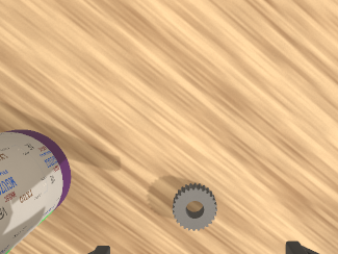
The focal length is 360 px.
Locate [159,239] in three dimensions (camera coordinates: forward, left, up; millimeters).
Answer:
(222, 6, -71)

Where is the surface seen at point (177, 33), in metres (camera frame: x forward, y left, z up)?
(0.210, -0.005, 0.053)

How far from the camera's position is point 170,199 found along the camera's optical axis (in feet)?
0.720

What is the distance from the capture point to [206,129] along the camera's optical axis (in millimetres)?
214

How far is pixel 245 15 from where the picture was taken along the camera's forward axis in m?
0.207

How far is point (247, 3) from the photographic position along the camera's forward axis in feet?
0.676

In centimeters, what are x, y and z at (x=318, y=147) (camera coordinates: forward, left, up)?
(21.2, -9.2, -1.2)

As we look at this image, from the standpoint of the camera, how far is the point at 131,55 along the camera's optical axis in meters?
0.212

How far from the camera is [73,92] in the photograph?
0.216m

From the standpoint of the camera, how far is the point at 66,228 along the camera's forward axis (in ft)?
0.736

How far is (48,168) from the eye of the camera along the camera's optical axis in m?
0.191

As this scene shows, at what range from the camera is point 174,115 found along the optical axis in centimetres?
21.4
